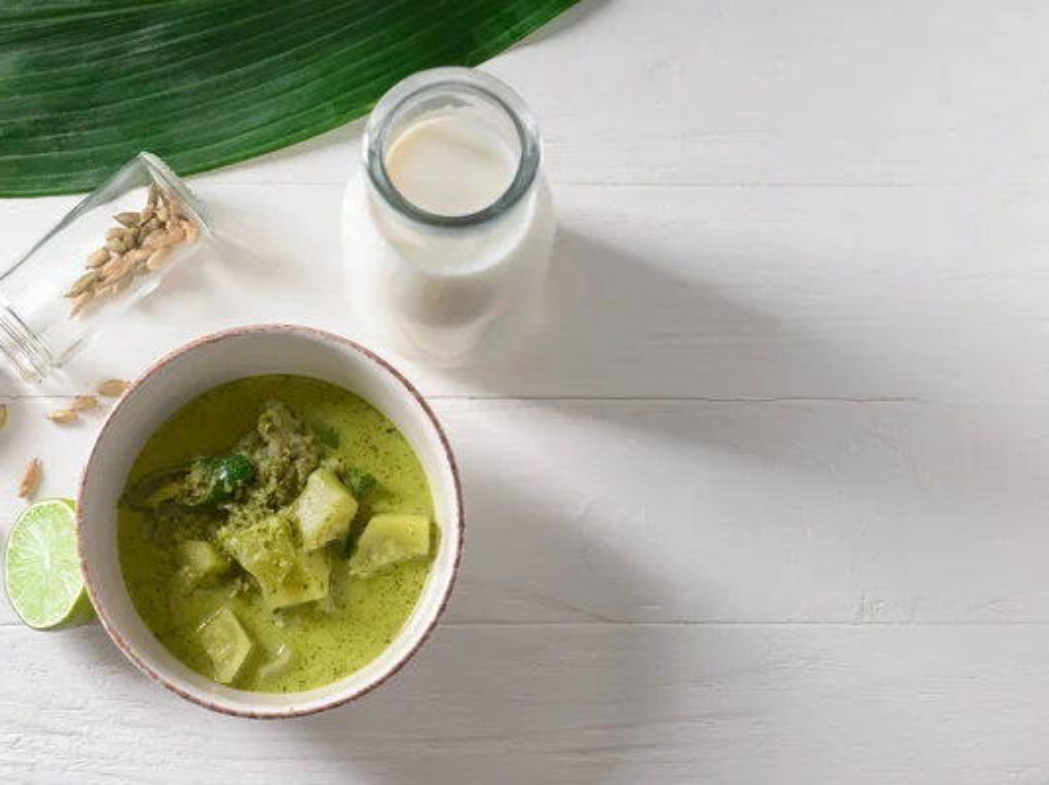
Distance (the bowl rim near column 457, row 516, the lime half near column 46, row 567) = 164 mm
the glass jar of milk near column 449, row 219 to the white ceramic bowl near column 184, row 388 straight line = 136 mm
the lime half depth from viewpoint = 772 mm
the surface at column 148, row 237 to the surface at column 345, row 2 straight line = 120 mm
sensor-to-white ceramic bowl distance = 751 mm
